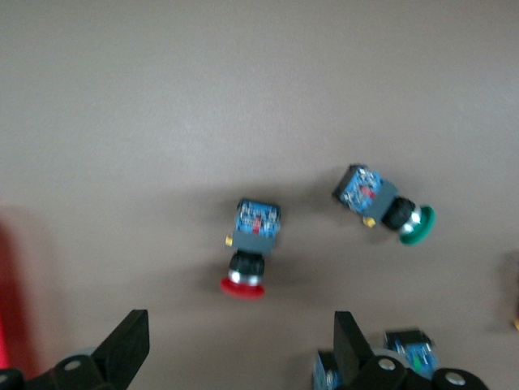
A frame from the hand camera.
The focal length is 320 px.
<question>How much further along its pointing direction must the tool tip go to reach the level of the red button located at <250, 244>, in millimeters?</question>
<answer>Still 89mm.</answer>
